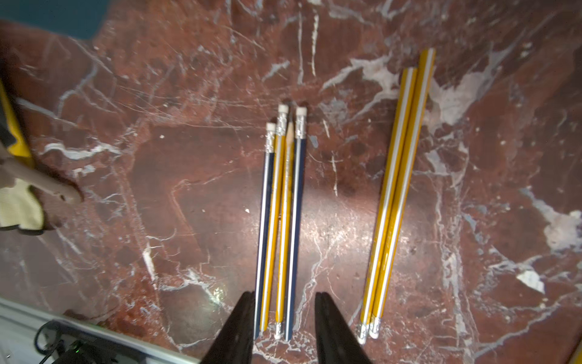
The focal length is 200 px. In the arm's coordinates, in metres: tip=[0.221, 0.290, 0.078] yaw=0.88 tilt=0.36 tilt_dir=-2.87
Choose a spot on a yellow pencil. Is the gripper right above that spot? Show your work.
Yellow pencil: pixel (288, 176)
Going straight down, the gripper lands at: (313, 227)
Gap right in the picture: about -0.020 m
Gap up in the picture: about 0.040 m
Picture right, in the arm's axes = (cos(yaw), sin(yaw)) = (cos(0.88), sin(0.88)) = (0.637, 0.771)
Picture up, in the arm's axes = (-sin(yaw), cos(yaw)) = (-0.771, 0.637)
Move = gap right * picture right + gap up * picture up = -0.020 * (0.637, 0.771) + 0.040 * (-0.771, 0.637) = (-0.044, 0.010) m
Goal = tip + move = (0.221, 0.290) + (-0.044, 0.010) = (0.177, 0.300) m
Length of the move = sqrt((-0.044)^2 + 0.010^2) = 0.045 m
Lined up (within 0.02 m)? 0.045 >= 0.02, so no
